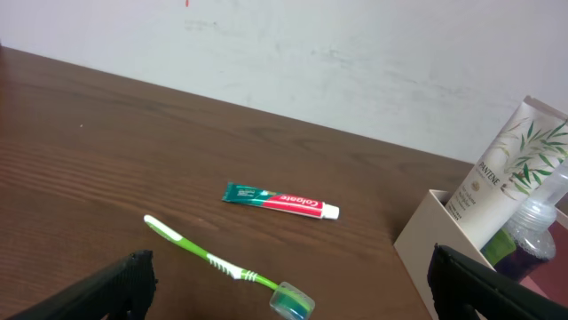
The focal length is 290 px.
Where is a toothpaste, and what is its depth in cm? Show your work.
Pixel: (243, 195)
Edge pixels: (226, 191), (338, 214)
Size in pixels = √((338 - 226)² + (214 - 191)²) = 114 px
True size ≈ 14.5 cm
Distance = focal length × true size / size in pixels = 290 × 14.5 / 114 = 36.9 cm
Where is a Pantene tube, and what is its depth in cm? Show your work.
Pixel: (525, 154)
Edge pixels: (484, 153), (532, 189)
Size in pixels = √((532 - 484)² + (189 - 153)²) = 60 px
True size ≈ 4.9 cm
Distance = focal length × true size / size in pixels = 290 × 4.9 / 60 = 23.7 cm
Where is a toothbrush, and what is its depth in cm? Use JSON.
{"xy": [293, 303], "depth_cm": 25.2}
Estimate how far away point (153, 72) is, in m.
0.588
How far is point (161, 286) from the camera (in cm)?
25.0
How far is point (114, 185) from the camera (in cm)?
33.6
